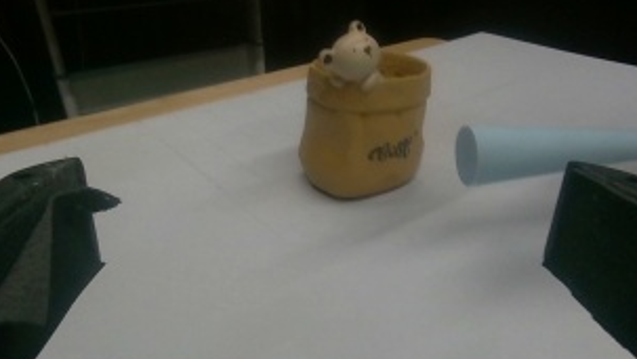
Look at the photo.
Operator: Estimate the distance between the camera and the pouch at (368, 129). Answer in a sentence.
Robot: Relative to the camera, the pouch at (368, 129) sits at a depth of 37.8 centimetres.
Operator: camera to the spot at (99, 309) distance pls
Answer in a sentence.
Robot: The spot at (99, 309) sits 27.4 centimetres from the camera.
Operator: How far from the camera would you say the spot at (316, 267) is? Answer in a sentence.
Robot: The z-distance from the camera to the spot at (316, 267) is 30.8 centimetres.
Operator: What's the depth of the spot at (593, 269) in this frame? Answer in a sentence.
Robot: The spot at (593, 269) is at a depth of 8.2 centimetres.
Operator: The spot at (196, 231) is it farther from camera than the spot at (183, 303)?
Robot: Yes.
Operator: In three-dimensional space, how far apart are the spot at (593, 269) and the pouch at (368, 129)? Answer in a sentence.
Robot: The straight-line distance between the spot at (593, 269) and the pouch at (368, 129) is 30.2 centimetres.
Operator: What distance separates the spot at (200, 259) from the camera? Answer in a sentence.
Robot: The distance from the camera to the spot at (200, 259) is 31.3 centimetres.
